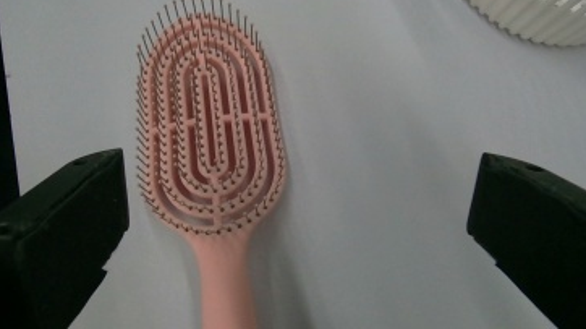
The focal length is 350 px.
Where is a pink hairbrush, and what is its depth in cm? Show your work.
Pixel: (211, 146)
Opposite edges: (140, 162), (284, 162)
Span in the image = 284 - 140 = 144 px
Actual span: about 7.4 cm
Distance = focal length * actual span / span in the image = 350 * 7.4 / 144 = 18.0 cm
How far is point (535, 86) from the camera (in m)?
0.208
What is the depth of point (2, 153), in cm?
19.5
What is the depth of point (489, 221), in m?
0.085
